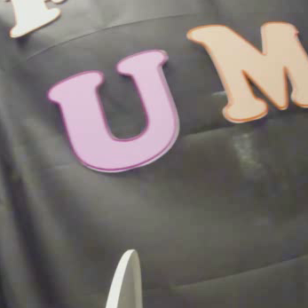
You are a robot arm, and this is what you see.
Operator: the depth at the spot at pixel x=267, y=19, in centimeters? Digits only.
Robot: 76.3
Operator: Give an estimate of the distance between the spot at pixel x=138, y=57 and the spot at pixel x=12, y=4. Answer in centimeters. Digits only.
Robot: 66.0
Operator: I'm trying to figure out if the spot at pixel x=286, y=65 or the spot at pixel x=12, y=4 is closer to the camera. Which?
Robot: spot at pixel x=286, y=65
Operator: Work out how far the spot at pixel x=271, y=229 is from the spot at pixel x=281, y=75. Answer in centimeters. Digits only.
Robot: 46.0
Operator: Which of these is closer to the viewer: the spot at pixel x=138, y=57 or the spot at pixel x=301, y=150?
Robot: spot at pixel x=301, y=150
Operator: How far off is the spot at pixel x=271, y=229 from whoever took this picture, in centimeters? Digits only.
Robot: 58.9
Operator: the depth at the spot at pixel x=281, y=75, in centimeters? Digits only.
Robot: 69.8
